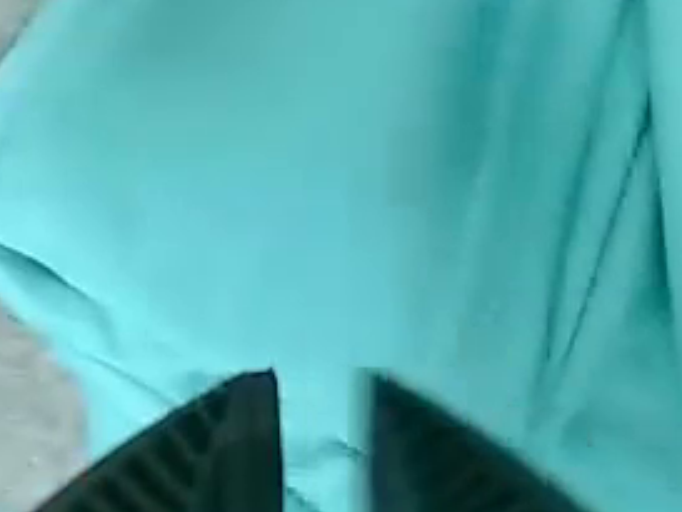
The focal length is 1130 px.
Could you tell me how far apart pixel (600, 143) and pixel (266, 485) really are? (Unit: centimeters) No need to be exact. approx 7 cm
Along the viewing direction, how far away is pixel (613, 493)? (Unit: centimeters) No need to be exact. 17 cm.
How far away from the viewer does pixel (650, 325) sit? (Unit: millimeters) Estimated at 167 mm.
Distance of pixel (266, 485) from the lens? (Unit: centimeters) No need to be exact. Maybe 12 cm.
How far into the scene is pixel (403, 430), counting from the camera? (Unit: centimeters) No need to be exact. About 12 cm.
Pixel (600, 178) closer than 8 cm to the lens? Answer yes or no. no
